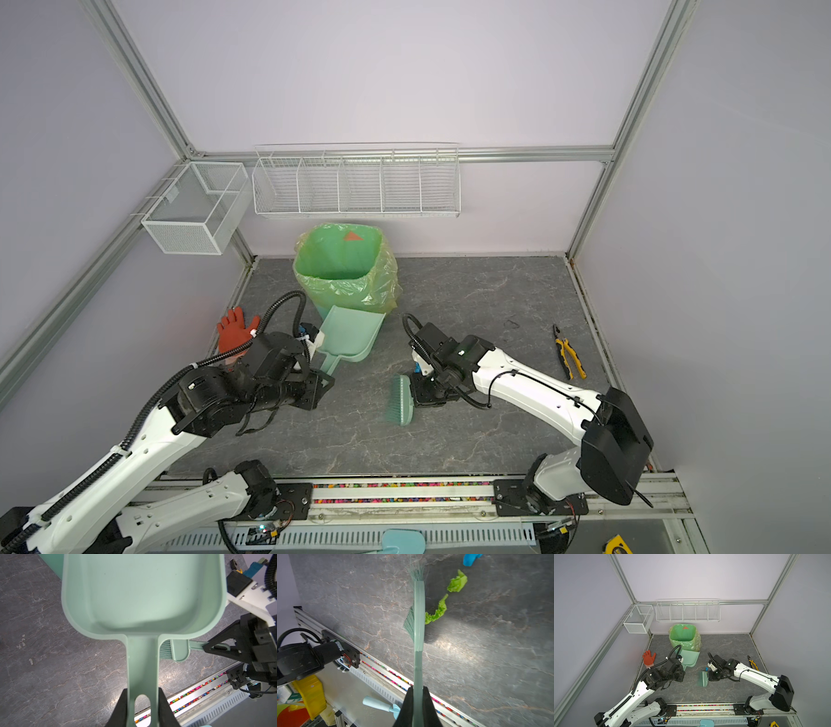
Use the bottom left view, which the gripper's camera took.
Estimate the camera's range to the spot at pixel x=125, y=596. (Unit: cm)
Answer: 10.9 cm or so.
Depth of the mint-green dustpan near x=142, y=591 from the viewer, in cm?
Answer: Roughly 10.8 cm from the viewpoint.
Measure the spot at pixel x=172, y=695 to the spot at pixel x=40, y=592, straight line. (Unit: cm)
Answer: Roughly 50.6 cm.
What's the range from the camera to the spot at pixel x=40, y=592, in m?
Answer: 0.286 m or so.
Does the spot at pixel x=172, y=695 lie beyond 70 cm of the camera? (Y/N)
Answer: N
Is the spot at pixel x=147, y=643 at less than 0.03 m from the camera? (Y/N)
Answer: N
